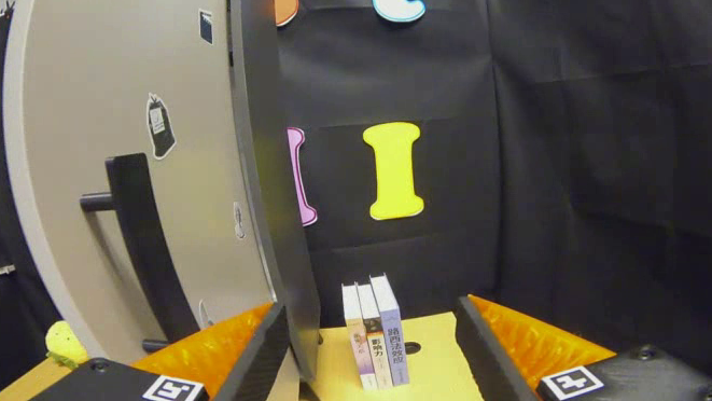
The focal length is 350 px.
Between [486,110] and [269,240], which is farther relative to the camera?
[486,110]

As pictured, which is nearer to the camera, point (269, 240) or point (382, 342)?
point (269, 240)

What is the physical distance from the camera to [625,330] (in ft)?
1.971

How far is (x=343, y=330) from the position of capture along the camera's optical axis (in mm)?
874

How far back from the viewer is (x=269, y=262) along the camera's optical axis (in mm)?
484

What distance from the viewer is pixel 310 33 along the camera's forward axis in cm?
86.7

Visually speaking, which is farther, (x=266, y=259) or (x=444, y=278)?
(x=444, y=278)

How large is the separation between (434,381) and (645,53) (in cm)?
84.6

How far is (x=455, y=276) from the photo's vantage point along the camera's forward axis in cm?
106.6

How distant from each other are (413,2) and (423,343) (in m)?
1.039

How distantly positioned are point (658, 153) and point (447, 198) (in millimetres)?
610

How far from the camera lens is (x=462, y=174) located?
3.258 feet

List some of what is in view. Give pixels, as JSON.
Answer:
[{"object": "black bar handle", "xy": [138, 245]}]

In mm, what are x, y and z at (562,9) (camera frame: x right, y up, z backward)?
(500, 511, -621)

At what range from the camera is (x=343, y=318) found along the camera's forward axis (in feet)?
3.422

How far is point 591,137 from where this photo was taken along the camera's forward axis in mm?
668

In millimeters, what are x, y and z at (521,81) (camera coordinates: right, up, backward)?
(473, 377, -870)

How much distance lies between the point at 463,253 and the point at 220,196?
0.852m
